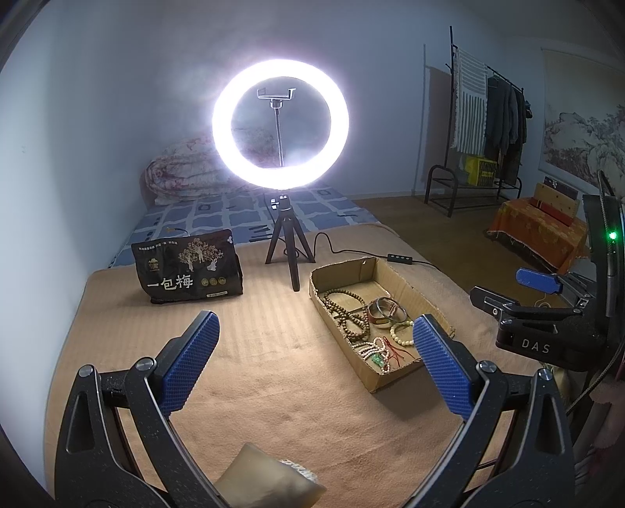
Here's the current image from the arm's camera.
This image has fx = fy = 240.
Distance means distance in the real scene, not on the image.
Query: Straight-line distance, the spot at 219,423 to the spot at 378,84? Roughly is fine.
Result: 212 centimeters
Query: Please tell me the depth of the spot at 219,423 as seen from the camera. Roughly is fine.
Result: 25 centimeters
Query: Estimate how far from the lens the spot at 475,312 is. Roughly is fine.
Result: 44 centimeters
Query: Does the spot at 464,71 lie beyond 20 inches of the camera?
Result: Yes
